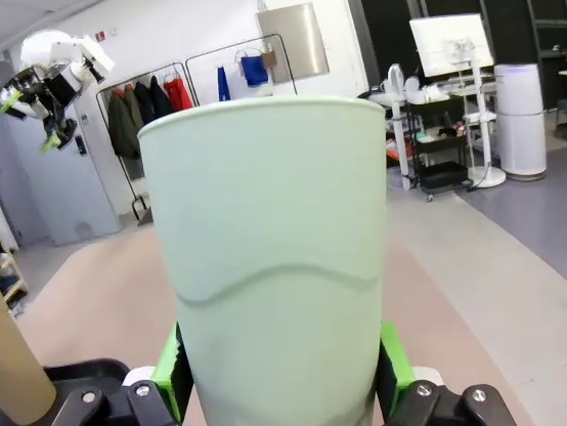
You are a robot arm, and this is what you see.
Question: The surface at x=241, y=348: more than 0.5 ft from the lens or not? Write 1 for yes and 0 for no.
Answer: 0

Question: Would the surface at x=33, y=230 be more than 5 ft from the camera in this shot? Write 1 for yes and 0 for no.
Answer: 1

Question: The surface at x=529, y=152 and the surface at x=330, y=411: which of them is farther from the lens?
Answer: surface at x=529, y=152

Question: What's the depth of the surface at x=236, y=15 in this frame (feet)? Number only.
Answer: 11

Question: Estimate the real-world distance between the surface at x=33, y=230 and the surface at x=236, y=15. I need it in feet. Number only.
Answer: 10

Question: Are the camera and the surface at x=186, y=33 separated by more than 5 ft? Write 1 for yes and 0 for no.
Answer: 1

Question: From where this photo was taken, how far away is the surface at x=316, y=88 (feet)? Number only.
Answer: 12

